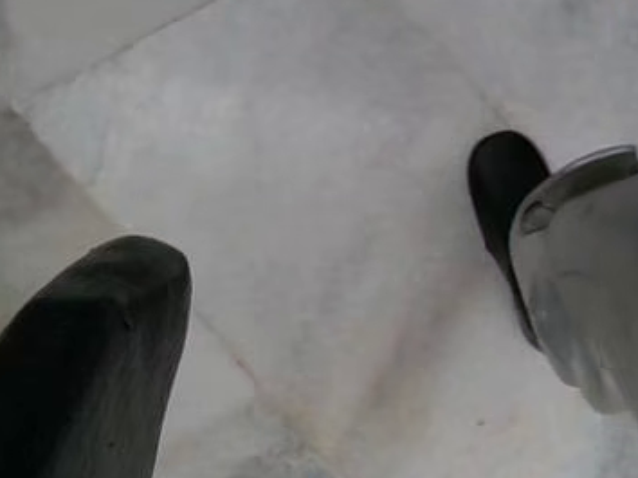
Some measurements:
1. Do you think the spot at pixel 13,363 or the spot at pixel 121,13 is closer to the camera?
spot at pixel 13,363
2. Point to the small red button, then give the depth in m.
no small red button visible
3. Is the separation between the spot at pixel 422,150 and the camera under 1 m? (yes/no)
yes
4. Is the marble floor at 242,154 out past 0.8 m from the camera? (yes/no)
no
